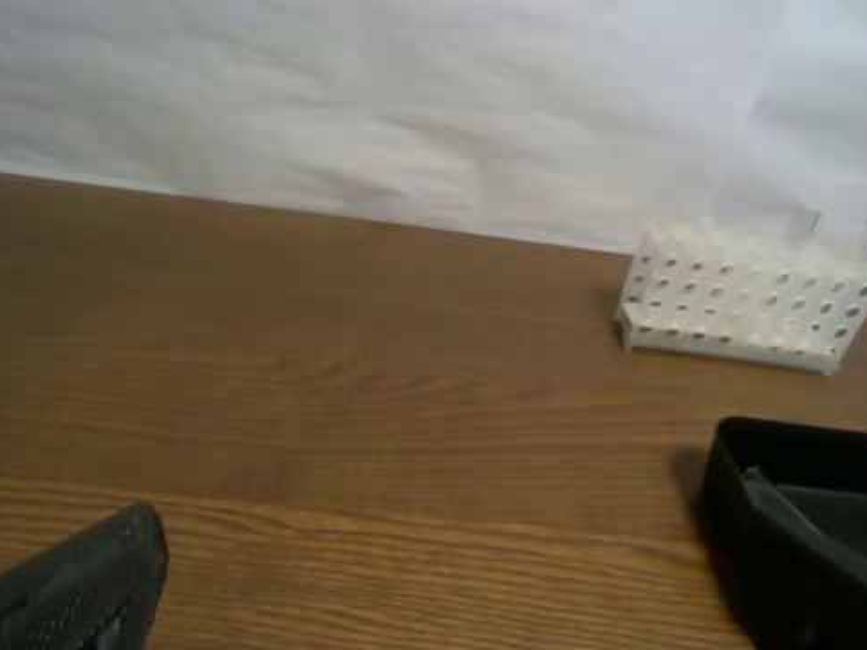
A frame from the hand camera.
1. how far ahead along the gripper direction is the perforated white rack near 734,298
36.9 centimeters
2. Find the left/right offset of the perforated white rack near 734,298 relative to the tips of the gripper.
right by 20.6 centimeters
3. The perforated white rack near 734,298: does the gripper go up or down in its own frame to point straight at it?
down
